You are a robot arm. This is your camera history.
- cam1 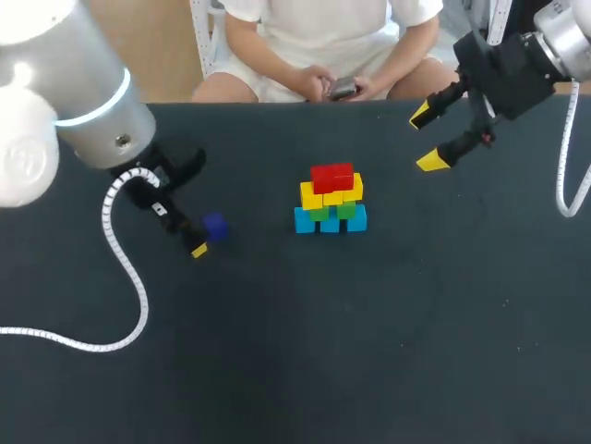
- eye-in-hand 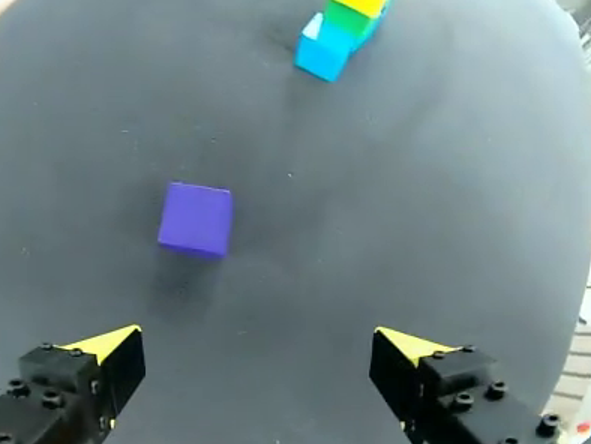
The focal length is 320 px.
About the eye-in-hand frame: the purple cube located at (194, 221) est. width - 3.3 centimeters
